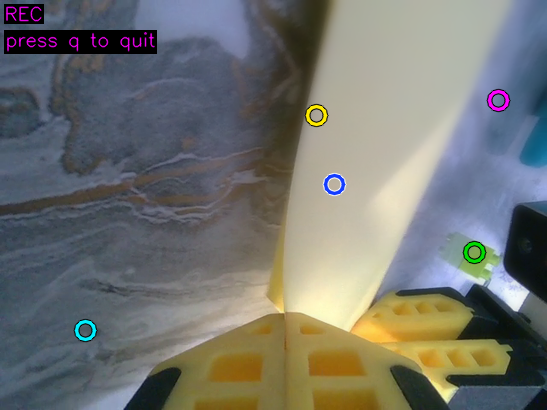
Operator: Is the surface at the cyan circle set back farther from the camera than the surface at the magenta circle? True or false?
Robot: false
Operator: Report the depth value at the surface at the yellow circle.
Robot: about 7.8 cm
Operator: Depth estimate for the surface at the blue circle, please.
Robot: about 9.4 cm
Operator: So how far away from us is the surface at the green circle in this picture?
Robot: about 32.0 cm
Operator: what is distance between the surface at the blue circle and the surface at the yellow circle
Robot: about 2.3 cm
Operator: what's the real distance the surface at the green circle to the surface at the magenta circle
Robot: about 18.2 cm
